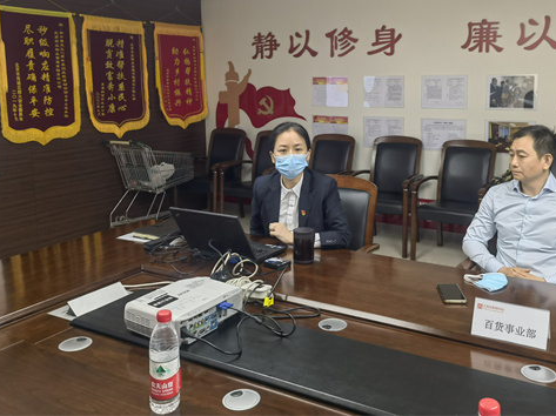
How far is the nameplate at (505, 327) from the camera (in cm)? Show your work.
Edges: (472, 316), (550, 331)
Actual span ≈ 22.7 cm
Apparent span = √((550 - 472)² + (331 - 316)²) = 79 px
Focal length ≈ 550 px
Depth = focal length × actual span / apparent span = 550 × 22.7 / 79 = 158.0 cm
